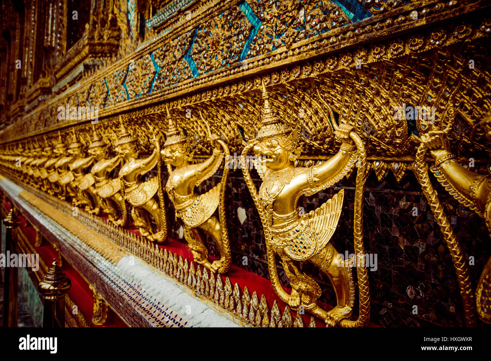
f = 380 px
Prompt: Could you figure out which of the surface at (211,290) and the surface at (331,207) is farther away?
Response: The surface at (211,290)

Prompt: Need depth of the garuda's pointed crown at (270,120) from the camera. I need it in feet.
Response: 4.9 feet

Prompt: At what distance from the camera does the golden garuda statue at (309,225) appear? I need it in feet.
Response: 4.7 feet

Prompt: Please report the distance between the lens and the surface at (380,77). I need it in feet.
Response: 4.5 feet

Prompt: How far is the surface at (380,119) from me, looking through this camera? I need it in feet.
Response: 4.7 feet

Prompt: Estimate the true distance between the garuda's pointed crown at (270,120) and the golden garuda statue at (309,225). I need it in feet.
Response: 1.4 feet

